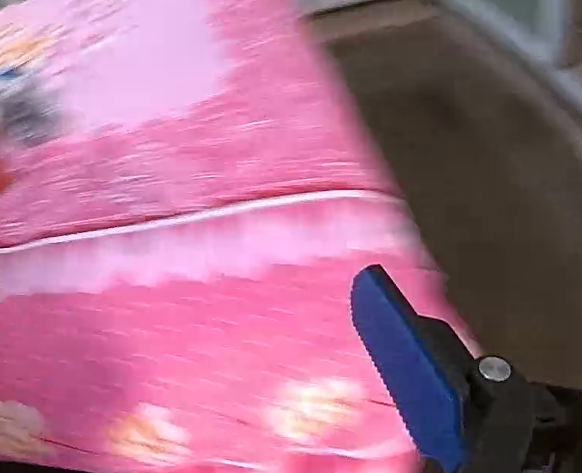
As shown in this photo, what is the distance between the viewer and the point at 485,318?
78.4 centimetres

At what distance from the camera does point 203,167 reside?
309mm

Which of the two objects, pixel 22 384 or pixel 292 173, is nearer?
pixel 22 384

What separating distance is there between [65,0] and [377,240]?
660 mm

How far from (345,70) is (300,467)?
4.226 ft

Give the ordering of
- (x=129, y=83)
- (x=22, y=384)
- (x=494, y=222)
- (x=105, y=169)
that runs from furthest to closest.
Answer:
1. (x=494, y=222)
2. (x=129, y=83)
3. (x=105, y=169)
4. (x=22, y=384)

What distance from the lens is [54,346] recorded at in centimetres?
22.8

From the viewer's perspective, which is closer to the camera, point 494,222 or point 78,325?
point 78,325

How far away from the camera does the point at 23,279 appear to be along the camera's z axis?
254 mm

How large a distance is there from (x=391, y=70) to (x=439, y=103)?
0.213 m

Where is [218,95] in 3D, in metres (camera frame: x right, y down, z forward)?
(-0.058, -0.114, 0.367)

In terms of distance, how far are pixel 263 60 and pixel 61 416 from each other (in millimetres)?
326

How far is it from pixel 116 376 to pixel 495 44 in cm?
131.7

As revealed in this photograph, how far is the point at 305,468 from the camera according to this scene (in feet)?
0.729

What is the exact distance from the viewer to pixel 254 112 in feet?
1.126

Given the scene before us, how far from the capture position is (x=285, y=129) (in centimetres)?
32.9

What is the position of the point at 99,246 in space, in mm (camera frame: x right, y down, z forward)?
(-115, 9, 270)

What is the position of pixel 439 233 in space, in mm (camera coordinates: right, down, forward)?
(300, 5, 920)

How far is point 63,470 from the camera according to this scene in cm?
22.4

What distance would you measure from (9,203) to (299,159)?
21.8 centimetres

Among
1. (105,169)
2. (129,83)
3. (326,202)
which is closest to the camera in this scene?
(326,202)

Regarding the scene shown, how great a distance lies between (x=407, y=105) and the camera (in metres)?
1.192
